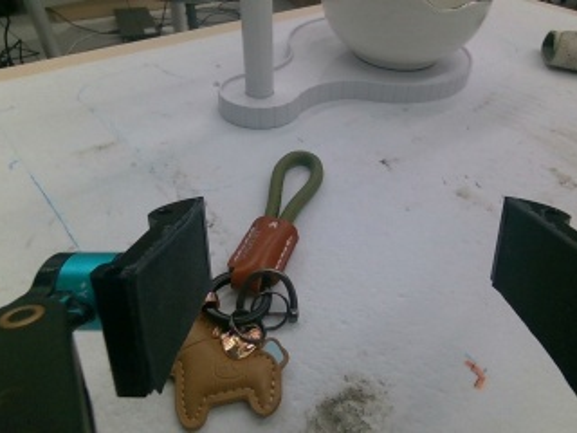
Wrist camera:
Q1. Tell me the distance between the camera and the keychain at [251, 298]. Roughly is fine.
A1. 168 millimeters

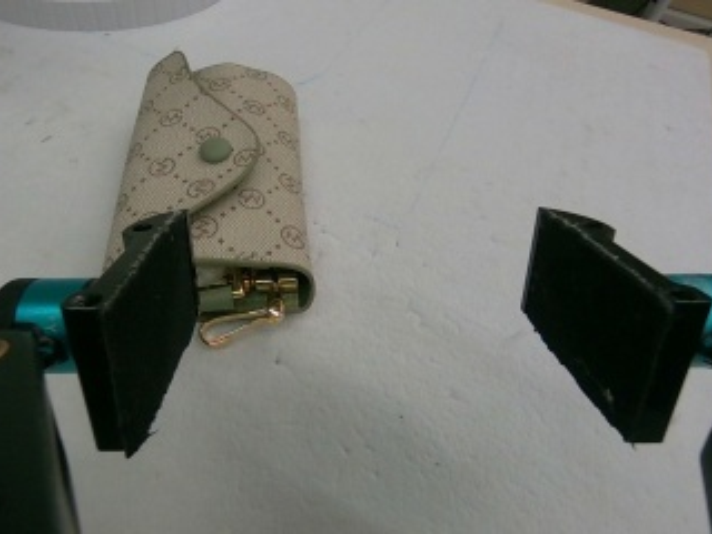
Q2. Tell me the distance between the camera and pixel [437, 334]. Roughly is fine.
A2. 159 millimeters

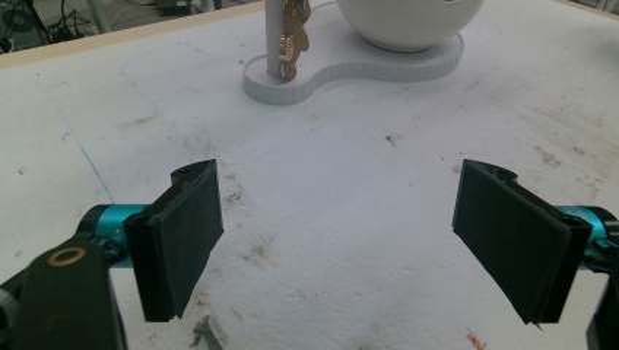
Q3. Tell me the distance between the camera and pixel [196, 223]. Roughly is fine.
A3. 87 millimeters

